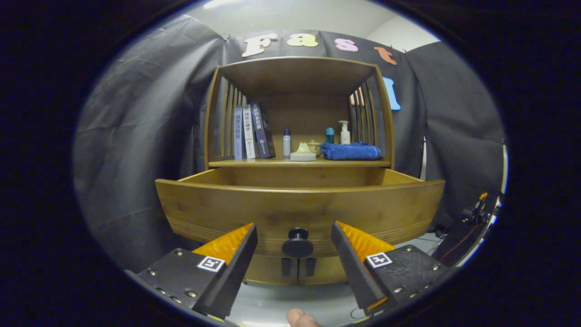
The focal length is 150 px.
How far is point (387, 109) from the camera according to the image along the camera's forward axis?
1.132 feet

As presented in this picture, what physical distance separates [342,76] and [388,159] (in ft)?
1.282

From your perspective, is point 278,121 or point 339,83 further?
point 278,121

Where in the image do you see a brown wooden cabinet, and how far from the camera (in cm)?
(297, 77), 47.7 cm

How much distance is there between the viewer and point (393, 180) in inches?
12.58

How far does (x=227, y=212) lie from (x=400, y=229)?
26.1 centimetres

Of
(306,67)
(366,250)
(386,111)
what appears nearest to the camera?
(366,250)

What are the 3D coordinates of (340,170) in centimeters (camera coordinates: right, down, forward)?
(14.6, 0.3, 45.7)

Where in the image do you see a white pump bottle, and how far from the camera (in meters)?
[345,133], 0.616 meters

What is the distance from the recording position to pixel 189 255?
6.3 centimetres

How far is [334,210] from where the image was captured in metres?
0.168

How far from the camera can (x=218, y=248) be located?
0.289ft

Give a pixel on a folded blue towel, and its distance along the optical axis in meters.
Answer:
(350,151), 0.417 meters

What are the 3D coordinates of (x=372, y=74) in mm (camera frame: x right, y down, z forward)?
(285, -398, 372)

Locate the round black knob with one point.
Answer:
[297,242]

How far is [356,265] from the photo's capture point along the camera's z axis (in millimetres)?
69

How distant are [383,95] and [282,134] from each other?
19.92 inches

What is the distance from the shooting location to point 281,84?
545 millimetres

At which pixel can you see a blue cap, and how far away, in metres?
[287,132], 0.628 metres

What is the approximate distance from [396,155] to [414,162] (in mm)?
205

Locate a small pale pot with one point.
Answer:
(313, 146)

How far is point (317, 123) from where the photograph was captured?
0.703 m

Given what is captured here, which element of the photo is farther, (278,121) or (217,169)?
(278,121)
